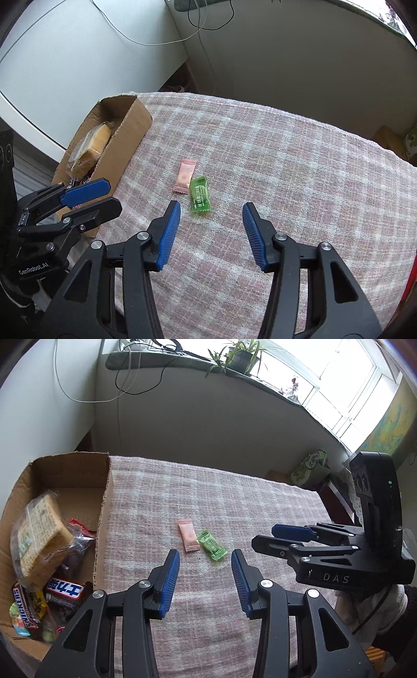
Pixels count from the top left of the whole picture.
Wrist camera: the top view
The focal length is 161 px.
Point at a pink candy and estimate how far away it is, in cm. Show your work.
Pixel: (185, 177)
Opposite edges: (180, 193), (188, 159)
Apparent size = sqrt((188 - 180)^2 + (193 - 159)^2) = 35 px
Physical size: about 4.9 cm
Distance from the camera = focal length * physical size / apparent size = 161 * 4.9 / 35 = 22.5 cm
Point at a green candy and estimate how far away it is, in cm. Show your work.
Pixel: (199, 194)
Opposite edges: (196, 177), (201, 211)
Apparent size = sqrt((201 - 196)^2 + (211 - 177)^2) = 34 px
Physical size: about 4.5 cm
Distance from the camera = focal length * physical size / apparent size = 161 * 4.5 / 34 = 21.3 cm
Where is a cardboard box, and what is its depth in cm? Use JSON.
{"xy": [122, 146], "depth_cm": 23.1}
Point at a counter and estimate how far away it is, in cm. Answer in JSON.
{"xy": [287, 157], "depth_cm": 19.6}
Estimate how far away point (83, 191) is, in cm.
12.1
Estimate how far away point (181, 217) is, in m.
0.20
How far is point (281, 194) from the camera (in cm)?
17.8
